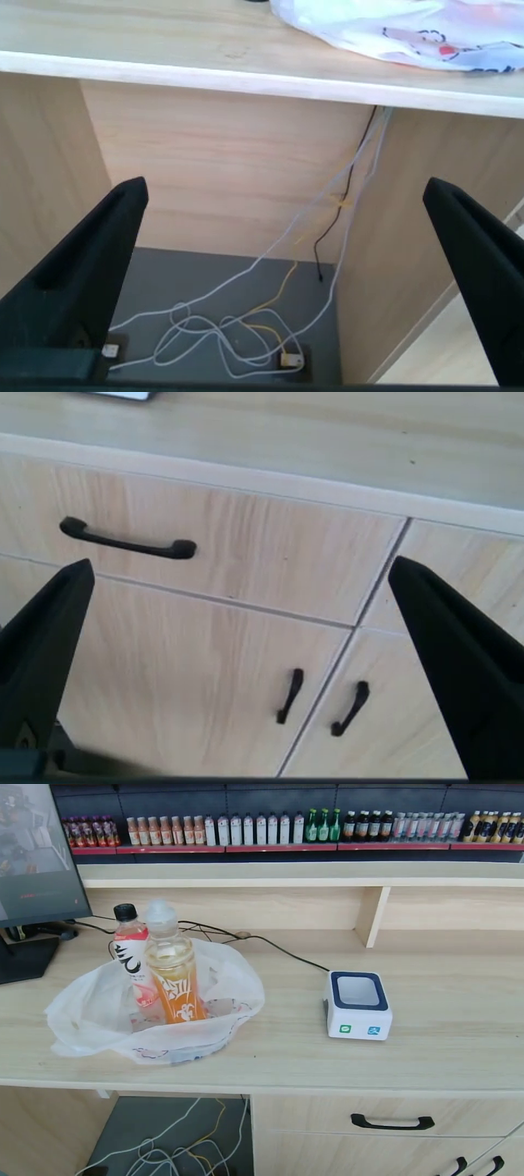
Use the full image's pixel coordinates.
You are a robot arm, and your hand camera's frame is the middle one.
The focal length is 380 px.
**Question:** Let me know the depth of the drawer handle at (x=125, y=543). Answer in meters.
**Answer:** Looks like 0.340 meters.

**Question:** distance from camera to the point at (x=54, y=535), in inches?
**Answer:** It's roughly 14.2 inches from the lens.

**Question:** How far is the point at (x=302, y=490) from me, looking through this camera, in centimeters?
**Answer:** I'd say 29.7 centimeters.

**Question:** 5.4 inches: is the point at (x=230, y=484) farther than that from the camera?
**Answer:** yep

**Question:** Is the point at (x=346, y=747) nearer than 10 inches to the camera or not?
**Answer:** nope

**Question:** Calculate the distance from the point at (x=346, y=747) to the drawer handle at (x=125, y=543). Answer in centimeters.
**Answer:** About 46.3 centimeters, straight-line.

